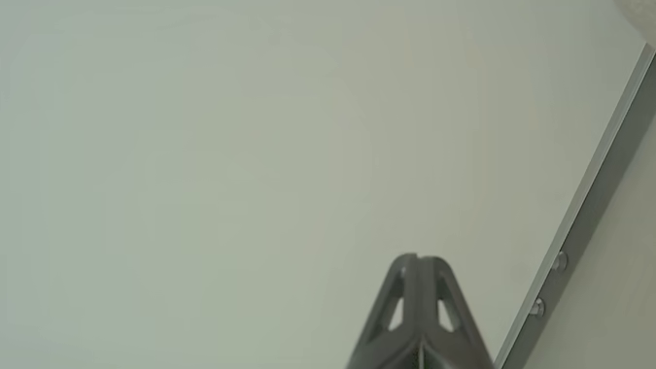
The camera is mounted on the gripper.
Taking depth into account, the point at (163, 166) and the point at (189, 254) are 136 millimetres apart.
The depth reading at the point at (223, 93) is 616 millimetres.
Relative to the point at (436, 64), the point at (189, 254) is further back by 107 millimetres.
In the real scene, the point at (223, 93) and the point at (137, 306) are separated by 348 millimetres, point to point.
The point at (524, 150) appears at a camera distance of 643 millimetres.
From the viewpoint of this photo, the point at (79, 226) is 676 millimetres away.
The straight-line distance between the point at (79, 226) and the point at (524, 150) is 611 millimetres.
